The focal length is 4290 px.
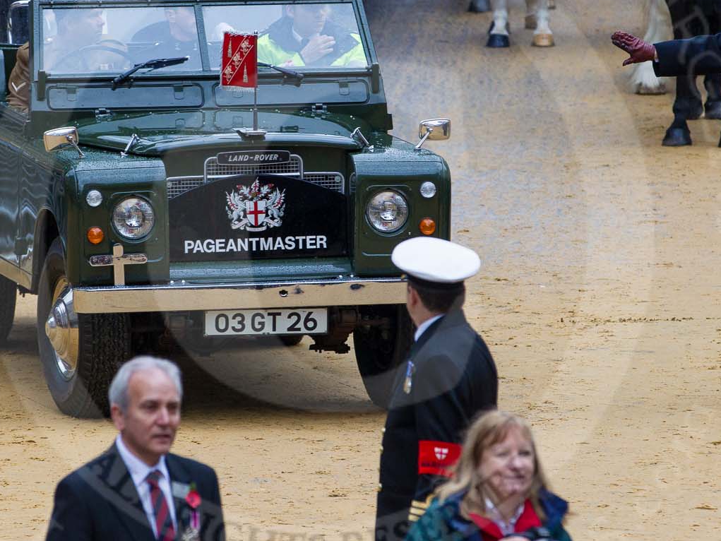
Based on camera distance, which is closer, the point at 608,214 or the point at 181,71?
the point at 181,71

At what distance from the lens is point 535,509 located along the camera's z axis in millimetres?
10417

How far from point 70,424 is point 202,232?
114cm

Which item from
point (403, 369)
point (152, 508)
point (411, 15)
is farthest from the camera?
point (411, 15)

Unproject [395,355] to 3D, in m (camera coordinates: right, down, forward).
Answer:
(0.17, 0.42, 20.99)

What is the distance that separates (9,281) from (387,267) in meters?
4.23

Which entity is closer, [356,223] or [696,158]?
[356,223]

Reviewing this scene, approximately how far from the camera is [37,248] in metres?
21.0

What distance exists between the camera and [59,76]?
2160cm

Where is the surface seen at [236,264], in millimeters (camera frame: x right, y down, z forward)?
(-585, -28, 20339)

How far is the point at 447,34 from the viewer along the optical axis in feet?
142

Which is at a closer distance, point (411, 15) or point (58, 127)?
point (58, 127)

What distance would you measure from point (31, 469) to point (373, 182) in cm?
230

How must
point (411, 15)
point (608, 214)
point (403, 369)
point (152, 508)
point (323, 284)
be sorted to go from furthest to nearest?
point (411, 15)
point (608, 214)
point (323, 284)
point (403, 369)
point (152, 508)

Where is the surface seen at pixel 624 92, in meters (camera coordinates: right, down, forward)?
(2.42, -1.63, 39.30)

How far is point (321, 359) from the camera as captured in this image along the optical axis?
80.1ft

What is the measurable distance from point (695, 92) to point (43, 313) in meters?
15.5

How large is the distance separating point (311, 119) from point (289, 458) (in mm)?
2690

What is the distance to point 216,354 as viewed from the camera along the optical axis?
24232 millimetres

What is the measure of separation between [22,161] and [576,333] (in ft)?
14.0

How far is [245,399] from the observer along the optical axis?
72.7 ft

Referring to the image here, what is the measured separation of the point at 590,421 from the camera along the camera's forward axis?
20551mm

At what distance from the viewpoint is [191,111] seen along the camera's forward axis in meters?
21.5
